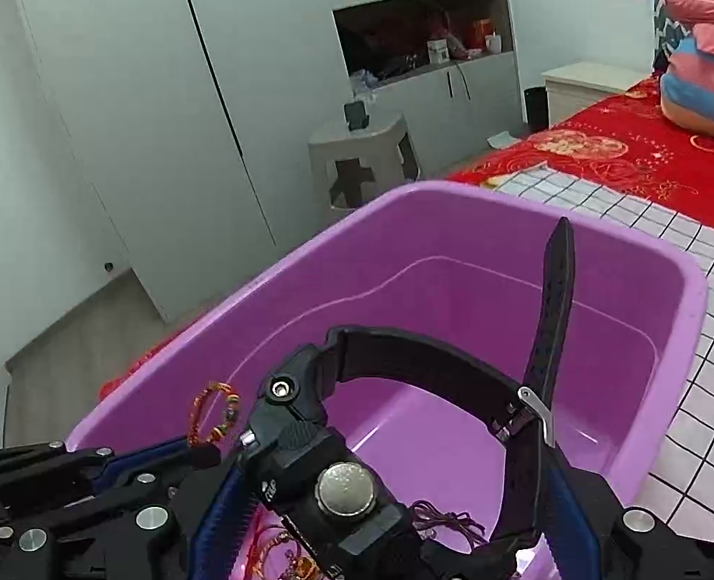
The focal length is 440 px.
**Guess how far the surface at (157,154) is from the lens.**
1327 mm from the camera.

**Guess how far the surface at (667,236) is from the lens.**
512 mm from the camera.

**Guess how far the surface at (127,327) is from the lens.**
1671 mm from the camera.

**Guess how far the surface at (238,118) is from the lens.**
1428 mm from the camera.

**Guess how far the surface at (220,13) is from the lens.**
1214 mm from the camera.

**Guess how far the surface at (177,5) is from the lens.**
1123 mm from the camera.

